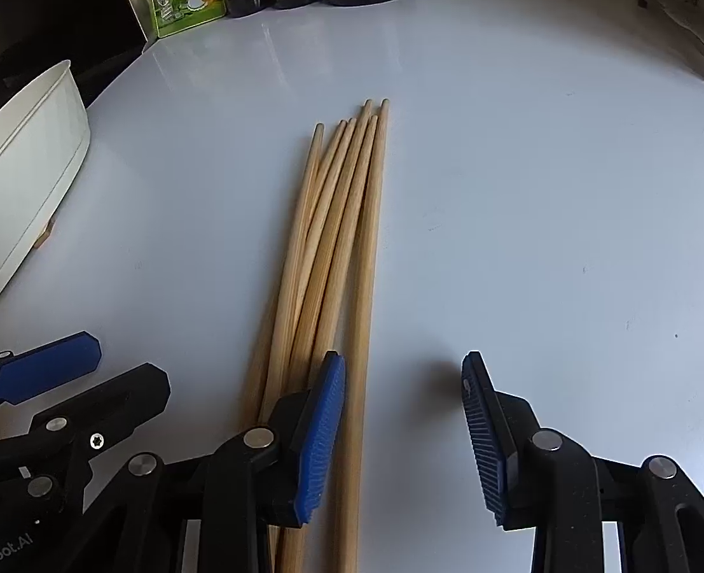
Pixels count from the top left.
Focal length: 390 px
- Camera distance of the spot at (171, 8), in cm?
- 41.2 centimetres.
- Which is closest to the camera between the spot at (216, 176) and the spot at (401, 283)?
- The spot at (401, 283) is in front.
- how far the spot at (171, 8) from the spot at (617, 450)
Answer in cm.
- Roughly 65.4 centimetres.
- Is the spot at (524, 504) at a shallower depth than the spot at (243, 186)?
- Yes
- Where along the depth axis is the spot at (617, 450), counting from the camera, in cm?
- 9.9 centimetres from the camera.
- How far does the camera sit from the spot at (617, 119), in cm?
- 17.8 centimetres or so.
